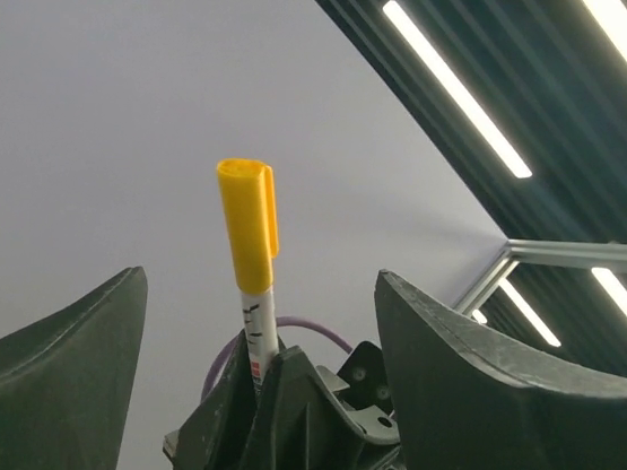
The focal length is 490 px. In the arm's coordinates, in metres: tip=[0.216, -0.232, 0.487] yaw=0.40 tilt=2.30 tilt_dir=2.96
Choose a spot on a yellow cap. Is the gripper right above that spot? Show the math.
Yellow cap: at (245, 175)
Spot straight below the gripper: (253, 289)
Gap right in the image ≈ -0.017 m
Gap up in the image ≈ -0.034 m (measured in the arm's xy plane; from this camera angle, the point appears above the landing spot)
Image right, in the arm's axes = (cos(yaw), sin(yaw)) = (cos(0.40), sin(0.40)) = (0.921, 0.389)
Image up, in the arm's axes = (-sin(yaw), cos(yaw)) = (-0.389, 0.921)
Move = gap right * image right + gap up * image up = -0.017 * (0.921, 0.389) + (-0.034) * (-0.389, 0.921) = (-0.002, -0.038) m
New position = tip + move = (0.216, -0.232) + (-0.002, -0.038) = (0.214, -0.270) m
Distance to move = sqrt((-0.002)^2 + (-0.038)^2) = 0.038 m
Lined up (within 0.02 m)? 0.038 >= 0.02, so no
